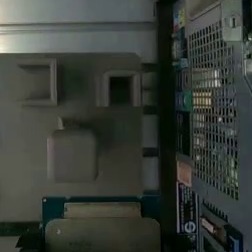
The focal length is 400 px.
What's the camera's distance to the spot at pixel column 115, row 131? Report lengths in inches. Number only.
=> 14.6
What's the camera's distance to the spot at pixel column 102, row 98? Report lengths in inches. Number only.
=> 13.3
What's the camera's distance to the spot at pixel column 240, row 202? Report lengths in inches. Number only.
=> 9.5
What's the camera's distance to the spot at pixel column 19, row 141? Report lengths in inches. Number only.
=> 14.0
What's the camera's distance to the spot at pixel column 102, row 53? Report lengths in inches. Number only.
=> 14.3
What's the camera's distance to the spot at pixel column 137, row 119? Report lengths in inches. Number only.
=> 14.8
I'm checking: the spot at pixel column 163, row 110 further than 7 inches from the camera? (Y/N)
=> Y
